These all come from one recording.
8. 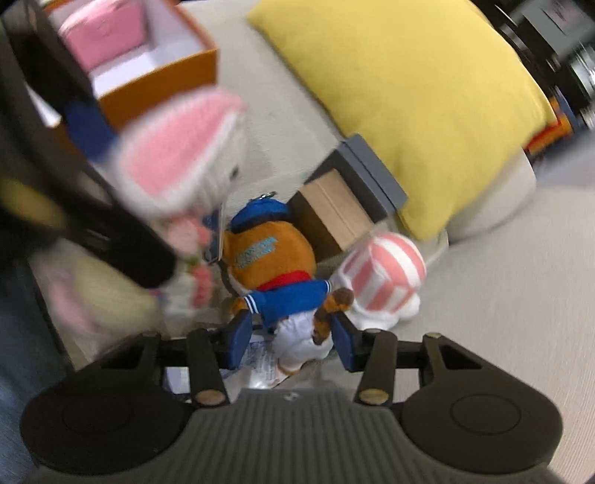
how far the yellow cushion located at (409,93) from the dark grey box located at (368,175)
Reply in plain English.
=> As the crow flies, the yellow cushion located at (409,93) to the dark grey box located at (368,175) is 13.0 cm.
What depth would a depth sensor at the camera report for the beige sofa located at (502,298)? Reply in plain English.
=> Along the camera's viewing axis, the beige sofa located at (502,298) is 18.6 cm out.
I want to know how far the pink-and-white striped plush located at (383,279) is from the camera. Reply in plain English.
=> The camera is separated from the pink-and-white striped plush located at (383,279) by 18.0 cm.
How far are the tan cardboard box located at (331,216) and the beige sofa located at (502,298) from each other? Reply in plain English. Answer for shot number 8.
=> The actual distance between the tan cardboard box located at (331,216) and the beige sofa located at (502,298) is close to 16.4 cm.
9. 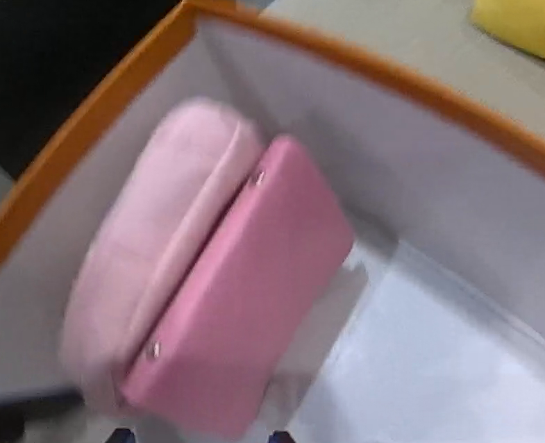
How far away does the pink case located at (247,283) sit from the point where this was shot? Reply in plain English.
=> Seen from the camera, the pink case located at (247,283) lies at a depth of 16.7 cm.
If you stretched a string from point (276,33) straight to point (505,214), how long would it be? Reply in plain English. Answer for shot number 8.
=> The direct distance between point (276,33) and point (505,214) works out to 39.7 cm.
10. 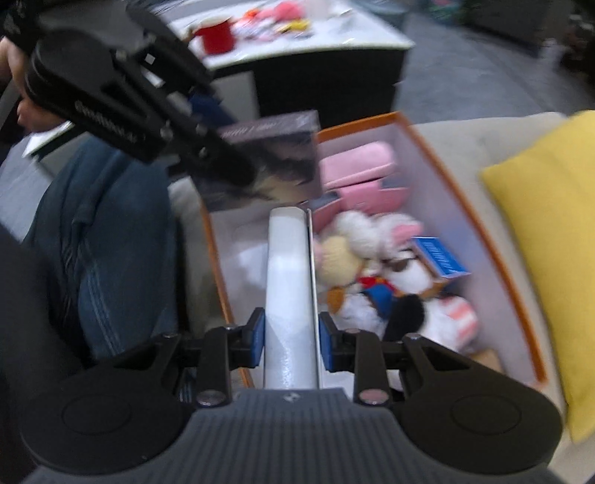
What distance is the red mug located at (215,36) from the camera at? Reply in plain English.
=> The z-distance from the camera to the red mug located at (215,36) is 48.3 cm.
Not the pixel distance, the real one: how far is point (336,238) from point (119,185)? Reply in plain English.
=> Measured in 3D, the distance from point (336,238) to point (119,185) is 22.7 cm.
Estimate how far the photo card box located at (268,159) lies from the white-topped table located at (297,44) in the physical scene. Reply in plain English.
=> distance from the white-topped table located at (297,44) to the photo card box located at (268,159) is roughly 59.7 cm
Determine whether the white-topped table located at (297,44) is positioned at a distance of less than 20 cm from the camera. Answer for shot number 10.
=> No.
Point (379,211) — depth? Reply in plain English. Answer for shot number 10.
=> Along the camera's viewing axis, point (379,211) is 25.0 cm out.
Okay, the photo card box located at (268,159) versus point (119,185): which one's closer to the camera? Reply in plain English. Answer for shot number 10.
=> Comparing the photo card box located at (268,159) with point (119,185), the nearer to the camera is the photo card box located at (268,159).
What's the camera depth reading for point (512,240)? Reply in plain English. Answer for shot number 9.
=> Relative to the camera, point (512,240) sits at a depth of 16.3 cm.
